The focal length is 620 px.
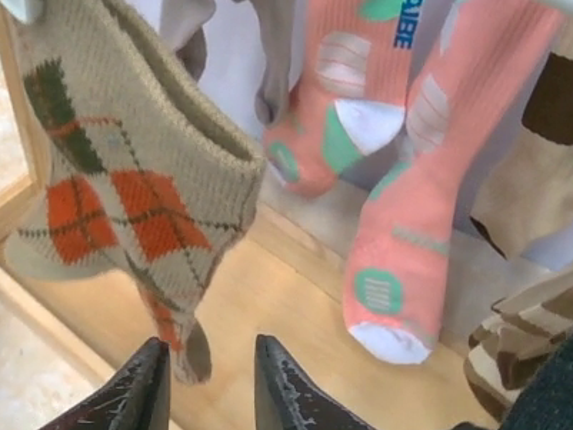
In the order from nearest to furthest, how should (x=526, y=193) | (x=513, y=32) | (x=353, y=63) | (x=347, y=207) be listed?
(x=513, y=32)
(x=526, y=193)
(x=353, y=63)
(x=347, y=207)

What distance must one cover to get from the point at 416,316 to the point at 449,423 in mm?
109

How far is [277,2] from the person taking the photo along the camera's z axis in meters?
0.463

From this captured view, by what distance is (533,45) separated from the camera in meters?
0.391

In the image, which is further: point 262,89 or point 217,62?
point 217,62

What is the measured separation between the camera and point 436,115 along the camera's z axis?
0.464 meters

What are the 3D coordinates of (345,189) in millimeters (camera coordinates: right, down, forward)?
(64, -28, 709)

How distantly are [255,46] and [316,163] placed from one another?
0.575ft

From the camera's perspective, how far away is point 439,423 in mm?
558

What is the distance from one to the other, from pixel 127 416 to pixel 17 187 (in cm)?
56.6

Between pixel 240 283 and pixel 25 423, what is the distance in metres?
0.241

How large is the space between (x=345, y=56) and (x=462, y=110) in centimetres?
9.7

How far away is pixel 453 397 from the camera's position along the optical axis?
1.878ft

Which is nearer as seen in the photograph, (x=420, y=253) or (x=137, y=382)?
(x=137, y=382)

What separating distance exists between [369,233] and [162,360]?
437 mm

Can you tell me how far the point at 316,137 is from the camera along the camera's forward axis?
1.787 ft

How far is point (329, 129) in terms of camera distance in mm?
529

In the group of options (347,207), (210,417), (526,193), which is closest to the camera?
(526,193)

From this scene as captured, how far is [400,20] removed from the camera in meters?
0.442

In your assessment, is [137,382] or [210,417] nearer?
[137,382]

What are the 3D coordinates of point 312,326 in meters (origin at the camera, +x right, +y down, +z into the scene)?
(0.024, 0.109, 0.600)

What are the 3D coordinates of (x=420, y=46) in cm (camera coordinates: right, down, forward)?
(10.0, -12.6, 48.7)

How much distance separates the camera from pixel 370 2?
1.441ft
